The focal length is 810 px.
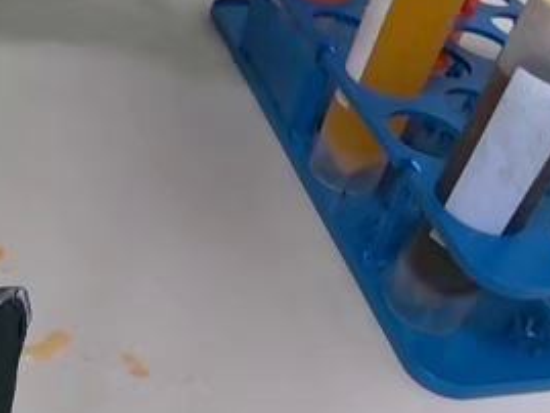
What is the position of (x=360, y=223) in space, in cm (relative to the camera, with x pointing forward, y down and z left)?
(27.9, 0.6, -2.9)

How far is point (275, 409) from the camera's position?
0.694ft

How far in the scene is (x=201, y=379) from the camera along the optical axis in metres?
0.21

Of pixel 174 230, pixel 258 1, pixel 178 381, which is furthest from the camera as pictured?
pixel 258 1

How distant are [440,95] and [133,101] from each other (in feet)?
0.38

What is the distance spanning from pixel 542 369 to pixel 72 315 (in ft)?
0.47

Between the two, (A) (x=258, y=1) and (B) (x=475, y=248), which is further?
(A) (x=258, y=1)

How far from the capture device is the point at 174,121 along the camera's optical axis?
314mm

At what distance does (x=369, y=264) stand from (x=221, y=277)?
5.0 centimetres

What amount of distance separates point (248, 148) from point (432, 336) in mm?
107

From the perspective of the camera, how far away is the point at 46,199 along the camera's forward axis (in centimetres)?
25.6

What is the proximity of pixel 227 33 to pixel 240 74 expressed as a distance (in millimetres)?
26

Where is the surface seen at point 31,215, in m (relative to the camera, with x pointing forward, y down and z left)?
(0.248, 0.003, 0.075)

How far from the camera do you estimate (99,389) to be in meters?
0.20

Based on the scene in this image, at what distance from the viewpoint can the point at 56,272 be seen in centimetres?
23.0

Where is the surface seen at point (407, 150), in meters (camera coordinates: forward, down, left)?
(0.254, -0.017, -0.041)

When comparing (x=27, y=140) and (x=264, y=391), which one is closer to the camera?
(x=264, y=391)

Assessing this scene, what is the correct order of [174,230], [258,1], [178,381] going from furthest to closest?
1. [258,1]
2. [174,230]
3. [178,381]

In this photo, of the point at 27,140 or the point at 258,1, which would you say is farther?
the point at 258,1

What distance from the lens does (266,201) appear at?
0.945ft

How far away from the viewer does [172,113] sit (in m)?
0.32

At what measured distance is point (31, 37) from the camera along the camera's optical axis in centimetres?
33.5

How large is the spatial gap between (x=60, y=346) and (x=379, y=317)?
3.90 inches
